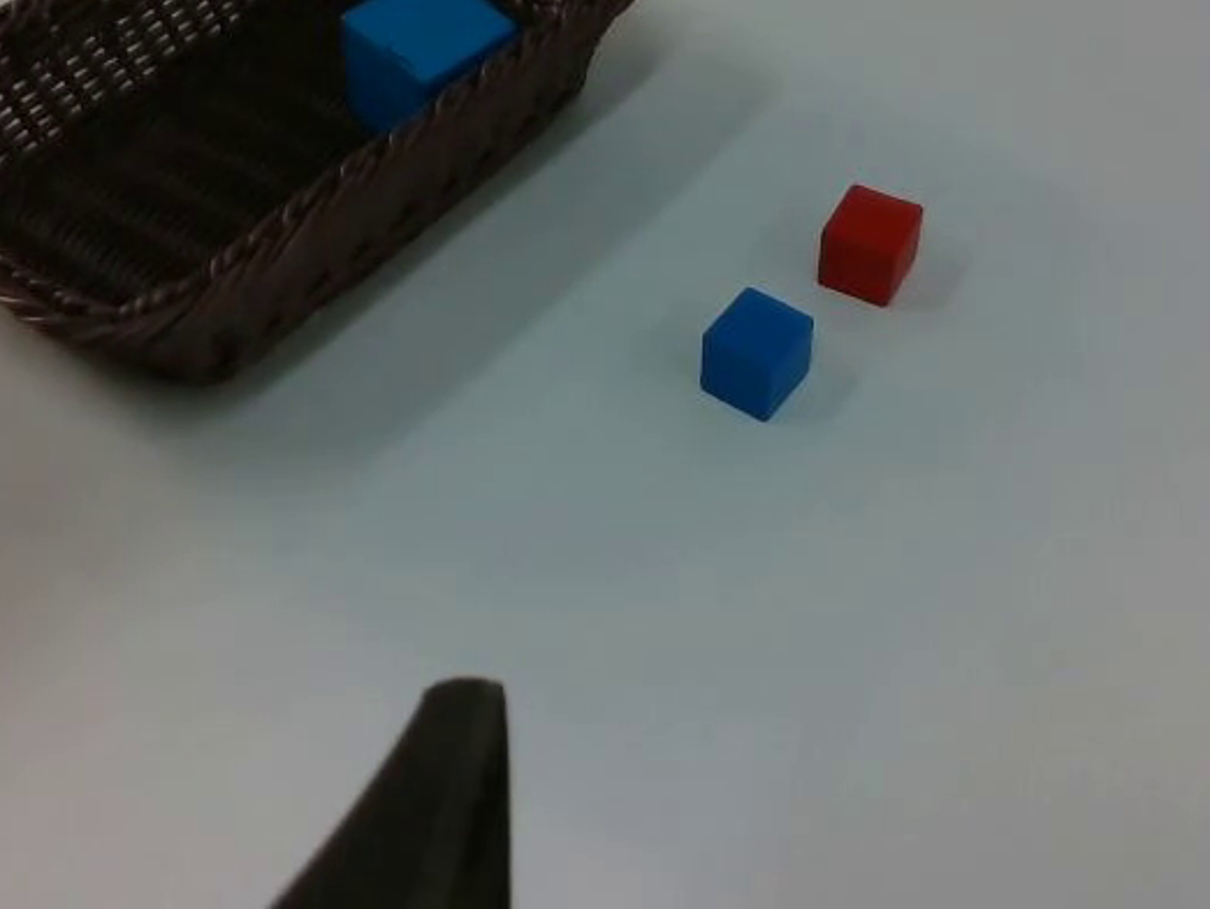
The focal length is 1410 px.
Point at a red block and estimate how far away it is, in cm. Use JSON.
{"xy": [875, 240], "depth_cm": 51.7}
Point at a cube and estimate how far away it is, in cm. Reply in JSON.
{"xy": [423, 40], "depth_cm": 54.0}
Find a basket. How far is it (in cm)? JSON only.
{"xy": [325, 258], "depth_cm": 50.3}
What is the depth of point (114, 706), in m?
0.43
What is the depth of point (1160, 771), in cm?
40.9
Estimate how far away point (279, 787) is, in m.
0.41
